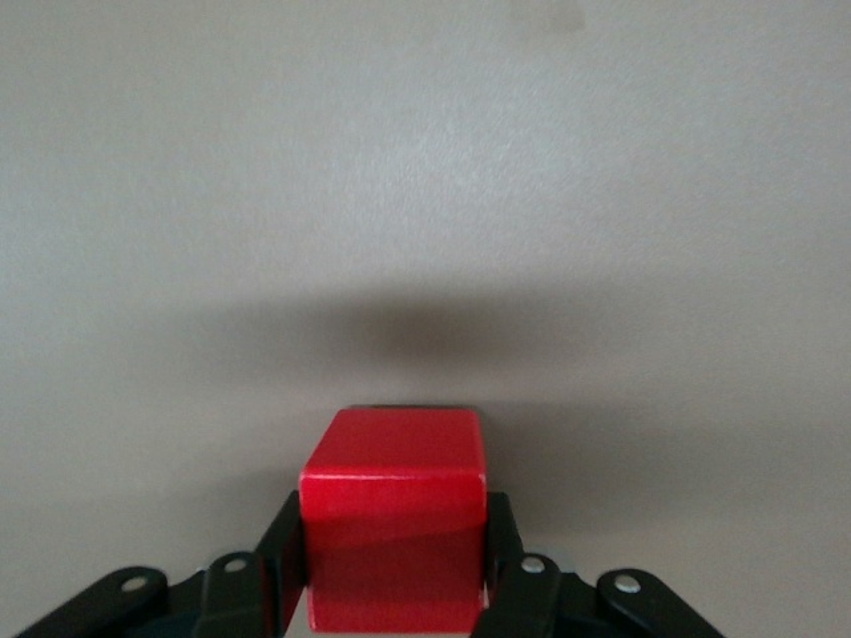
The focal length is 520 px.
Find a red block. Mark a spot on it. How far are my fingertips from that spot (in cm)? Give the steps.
Where the fingertips would meet: pixel (397, 519), depth ≈ 16.4 cm
Red block: pixel (394, 492), depth ≈ 12.9 cm
Ahead = object depth - fingertip depth = 12.9 - 16.4 = -3.5 cm
Right of the fingertips ≈ 0.1 cm
Down from the fingertips ≈ -2.0 cm
Total distance = √(ahead² + right² + down²) = √((-3.5)² + 0.1² + (-2.0)²) = 4.0 cm
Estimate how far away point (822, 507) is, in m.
0.188
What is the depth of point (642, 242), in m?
0.176
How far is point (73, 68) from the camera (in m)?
0.170
